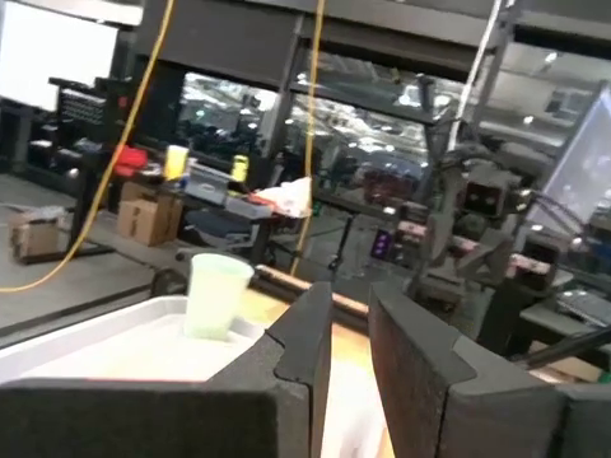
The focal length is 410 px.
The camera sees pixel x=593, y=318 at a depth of 3.5 feet.
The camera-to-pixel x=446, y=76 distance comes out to 9.7 feet.
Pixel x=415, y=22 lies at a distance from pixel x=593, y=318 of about 8.1 feet.
